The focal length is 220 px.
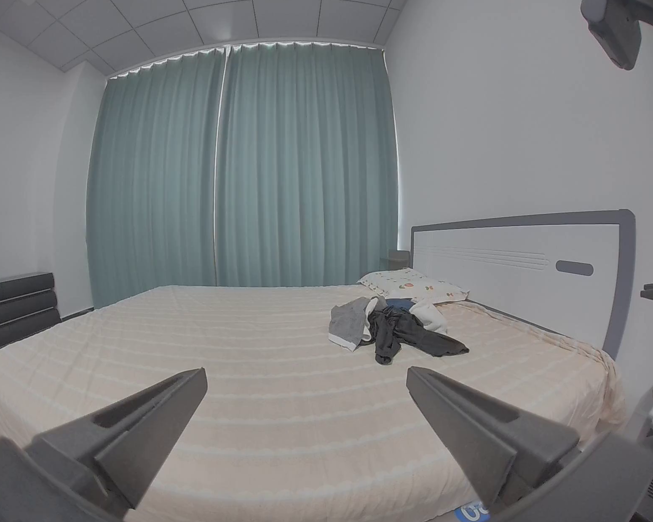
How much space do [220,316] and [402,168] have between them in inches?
74.42

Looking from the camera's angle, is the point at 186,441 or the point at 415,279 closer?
the point at 186,441

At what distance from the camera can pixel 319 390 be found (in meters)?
0.46

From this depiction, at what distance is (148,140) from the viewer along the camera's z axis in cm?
161.8

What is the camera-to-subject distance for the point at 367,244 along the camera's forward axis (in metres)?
2.06

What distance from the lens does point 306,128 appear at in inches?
72.82

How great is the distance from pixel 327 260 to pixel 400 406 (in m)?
1.64

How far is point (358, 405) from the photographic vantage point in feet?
1.34

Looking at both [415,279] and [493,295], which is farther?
[415,279]

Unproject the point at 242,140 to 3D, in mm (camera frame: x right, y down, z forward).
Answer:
(-751, -1124, 1777)

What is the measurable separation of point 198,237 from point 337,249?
1293 mm

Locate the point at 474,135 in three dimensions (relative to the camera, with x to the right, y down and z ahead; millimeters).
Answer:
(823, -682, 988)

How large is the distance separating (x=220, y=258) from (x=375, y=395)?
5.948 feet

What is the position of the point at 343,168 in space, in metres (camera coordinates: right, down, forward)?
(0.163, -0.854, 1.934)

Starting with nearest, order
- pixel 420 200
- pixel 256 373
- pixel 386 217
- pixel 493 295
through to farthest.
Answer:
pixel 256 373 → pixel 493 295 → pixel 420 200 → pixel 386 217

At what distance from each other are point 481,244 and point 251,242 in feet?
5.63

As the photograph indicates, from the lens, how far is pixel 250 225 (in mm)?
1870

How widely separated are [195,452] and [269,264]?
1.74 m

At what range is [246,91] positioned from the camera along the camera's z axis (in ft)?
5.65

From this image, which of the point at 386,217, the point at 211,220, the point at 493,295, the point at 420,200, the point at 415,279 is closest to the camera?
the point at 493,295

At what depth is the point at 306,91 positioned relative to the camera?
1.81 meters

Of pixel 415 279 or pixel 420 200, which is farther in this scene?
pixel 420 200

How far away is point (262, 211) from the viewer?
1.87 metres
